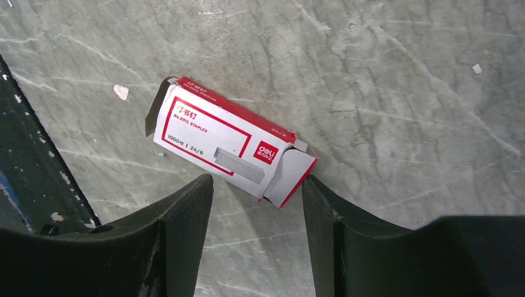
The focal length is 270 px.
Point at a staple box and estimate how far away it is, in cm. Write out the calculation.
Pixel: (217, 136)
Edges: (211, 172), (246, 109)
Size in pixels = sqrt((246 - 211)^2 + (172 - 109)^2) = 72 px
Real size: about 3.9 cm
Distance from the camera = focal length * real size / size in pixels = 270 * 3.9 / 72 = 14.6 cm
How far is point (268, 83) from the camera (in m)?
0.14
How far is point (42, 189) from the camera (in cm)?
20.3
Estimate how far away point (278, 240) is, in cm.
17.3
